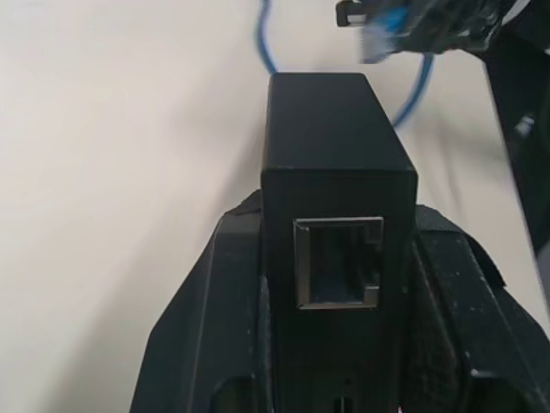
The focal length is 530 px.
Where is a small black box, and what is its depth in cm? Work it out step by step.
Position in the image: (338, 179)
Opposite edges: (267, 276), (405, 276)
Apparent size = 405 − 267 = 138 px
Real size ≈ 1.9 cm
Depth = focal length × real size / apparent size = 530 × 1.9 / 138 = 7.3 cm
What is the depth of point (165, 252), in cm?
20.4
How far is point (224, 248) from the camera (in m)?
0.076
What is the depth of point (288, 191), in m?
0.069
